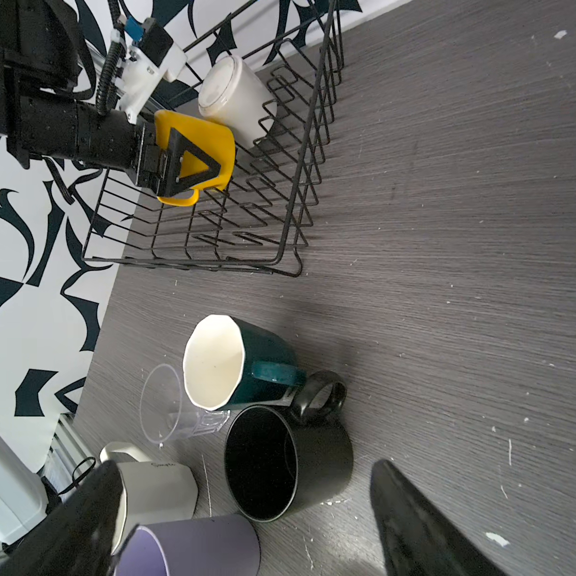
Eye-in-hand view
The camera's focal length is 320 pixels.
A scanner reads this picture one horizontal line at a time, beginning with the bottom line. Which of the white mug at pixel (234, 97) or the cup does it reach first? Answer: the cup
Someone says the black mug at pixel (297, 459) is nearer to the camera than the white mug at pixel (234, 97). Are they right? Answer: yes
